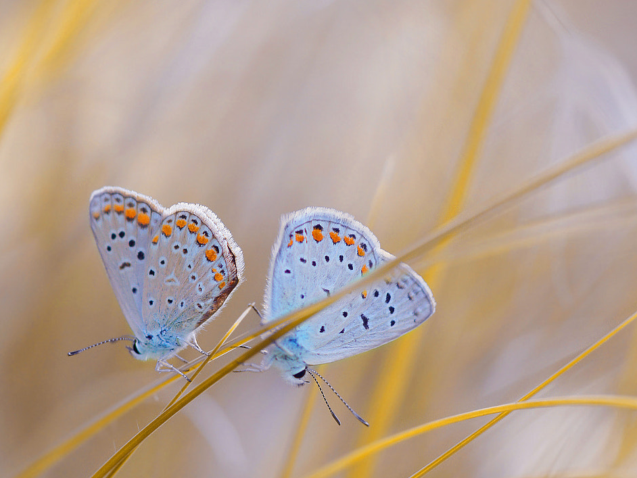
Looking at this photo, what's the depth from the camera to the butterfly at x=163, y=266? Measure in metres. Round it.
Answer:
0.08 m
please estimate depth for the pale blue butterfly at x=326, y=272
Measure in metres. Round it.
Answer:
0.08 m
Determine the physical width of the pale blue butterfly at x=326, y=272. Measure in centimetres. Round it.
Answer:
2 cm
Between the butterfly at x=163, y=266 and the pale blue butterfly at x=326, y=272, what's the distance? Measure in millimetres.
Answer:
17 mm
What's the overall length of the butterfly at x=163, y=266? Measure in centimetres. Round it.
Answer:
2 cm
